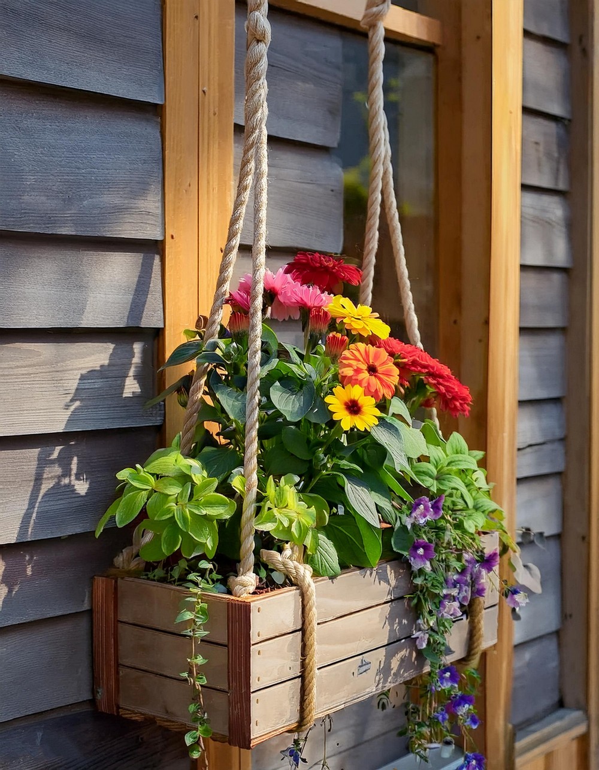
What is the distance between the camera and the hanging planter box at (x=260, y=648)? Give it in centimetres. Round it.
141 centimetres
